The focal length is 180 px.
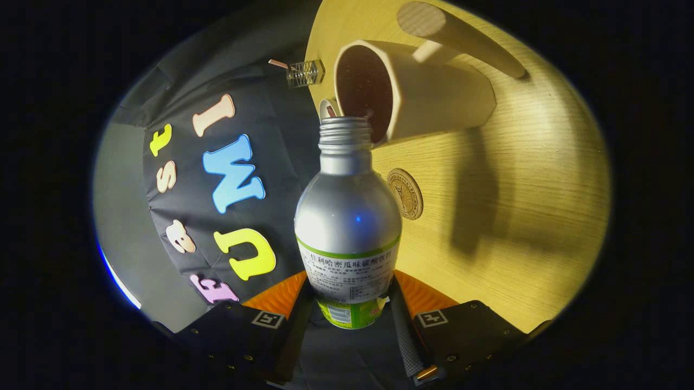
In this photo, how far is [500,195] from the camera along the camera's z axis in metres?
0.131

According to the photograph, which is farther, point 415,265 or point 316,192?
point 415,265

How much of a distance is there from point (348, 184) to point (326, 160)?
18mm

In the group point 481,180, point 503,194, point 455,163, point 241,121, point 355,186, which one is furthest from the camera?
point 241,121

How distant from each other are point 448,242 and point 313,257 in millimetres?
220

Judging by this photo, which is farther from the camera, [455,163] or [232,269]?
[232,269]

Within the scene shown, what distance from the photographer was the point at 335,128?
0.076m

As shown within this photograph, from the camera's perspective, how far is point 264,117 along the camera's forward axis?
0.662 metres

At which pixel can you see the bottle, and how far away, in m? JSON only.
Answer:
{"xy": [347, 216], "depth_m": 0.078}

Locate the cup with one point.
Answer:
(417, 92)

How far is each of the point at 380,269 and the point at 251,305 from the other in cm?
8.5

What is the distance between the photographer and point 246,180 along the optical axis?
69.3 centimetres

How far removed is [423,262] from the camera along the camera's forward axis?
0.313 meters

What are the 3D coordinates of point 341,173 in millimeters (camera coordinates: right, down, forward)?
(-5, -16, 84)

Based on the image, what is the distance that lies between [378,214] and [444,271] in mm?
261

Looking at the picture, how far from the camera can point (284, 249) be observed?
0.762m

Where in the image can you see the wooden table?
[532, 216]

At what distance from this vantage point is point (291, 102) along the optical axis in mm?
674

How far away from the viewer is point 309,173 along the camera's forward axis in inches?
29.19

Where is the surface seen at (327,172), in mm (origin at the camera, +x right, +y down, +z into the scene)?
(-12, -17, 86)
